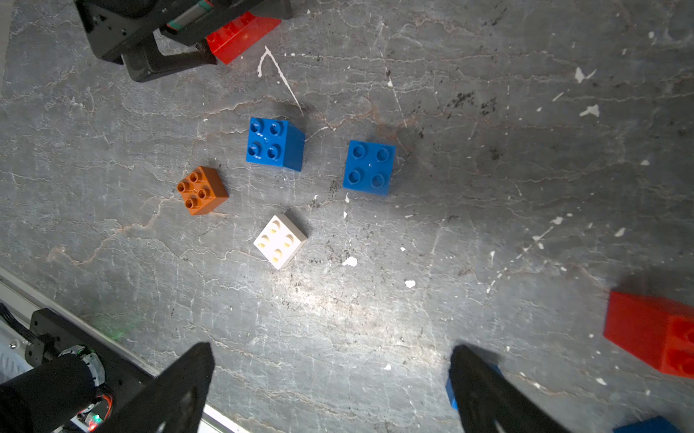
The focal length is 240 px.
<question>Need the vertical delta between the gripper's pointing axis and the blue lego brick at (275, 139) in gripper coordinates. Report lengths in mm.</question>
<answer>55 millimetres up</answer>
<question>Estimate the distance from the fingertips to the white square brick at (280, 239). Report lengths in mm.</question>
<answer>123 millimetres</answer>
<question>I need to line up with the blue lego brick at (275, 139). How far sideways? Report lengths in mm.</question>
<answer>45 millimetres left</answer>
<question>How far ahead of the fingertips, along the approach axis, is the blue lego brick at (275, 139)? Report lengths in mm.</question>
<answer>123 millimetres</answer>
